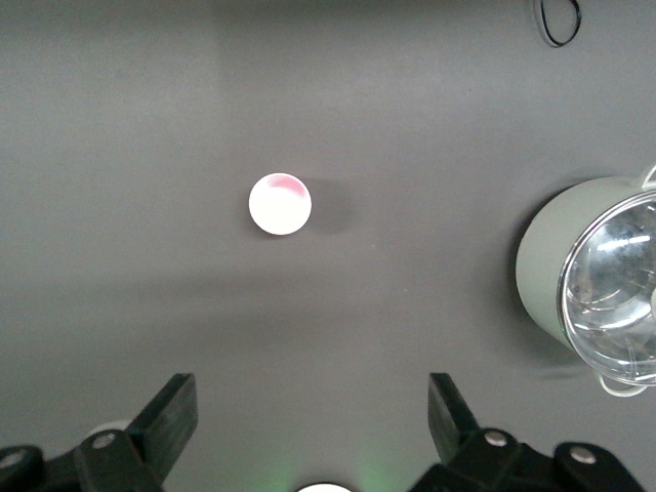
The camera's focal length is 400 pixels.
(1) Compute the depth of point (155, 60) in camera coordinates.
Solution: about 52.3 cm
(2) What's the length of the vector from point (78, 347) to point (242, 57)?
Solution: about 50.7 cm
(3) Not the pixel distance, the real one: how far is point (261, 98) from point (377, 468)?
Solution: about 62.7 cm
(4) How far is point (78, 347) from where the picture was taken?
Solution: about 62.1 cm
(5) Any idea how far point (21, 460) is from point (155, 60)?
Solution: about 54.4 cm
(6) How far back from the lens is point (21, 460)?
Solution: about 9.9 cm
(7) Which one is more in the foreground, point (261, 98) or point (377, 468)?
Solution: point (261, 98)
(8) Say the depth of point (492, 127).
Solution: about 54.9 cm
